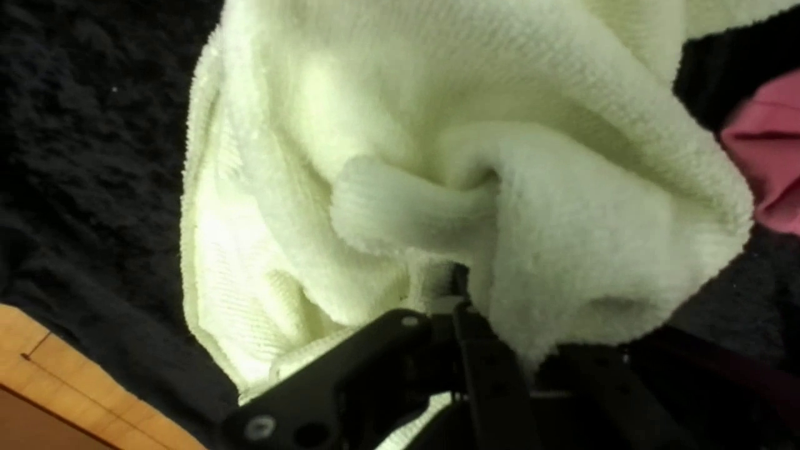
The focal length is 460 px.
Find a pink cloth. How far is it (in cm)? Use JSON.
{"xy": [762, 132], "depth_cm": 12.8}
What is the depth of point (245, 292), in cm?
16.1
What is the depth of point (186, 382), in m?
0.253
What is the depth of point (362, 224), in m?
0.113
